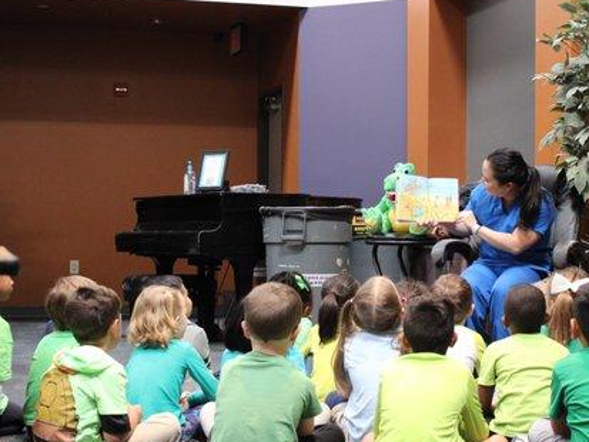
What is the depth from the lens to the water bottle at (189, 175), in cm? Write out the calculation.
Edges: (189, 159), (189, 194)
True size across the line of sight ≈ 25.9 cm
Apparent size = 194 - 159 = 35 px
Focal length ≈ 1030 px
Depth = focal length * true size / apparent size = 1030 * 25.9 / 35 = 762.2 cm
